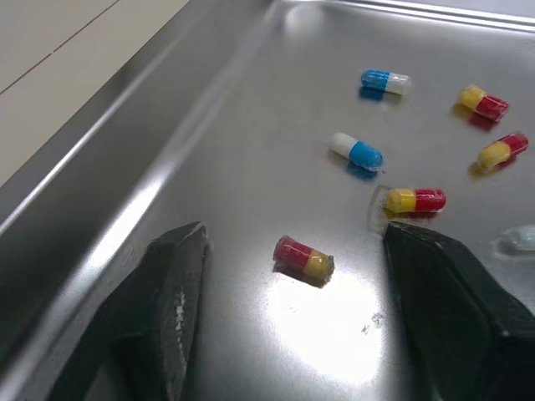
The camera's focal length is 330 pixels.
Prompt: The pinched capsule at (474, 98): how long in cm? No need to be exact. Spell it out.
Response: two centimetres

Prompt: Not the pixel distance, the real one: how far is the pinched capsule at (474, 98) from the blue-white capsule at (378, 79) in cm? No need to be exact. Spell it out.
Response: four centimetres

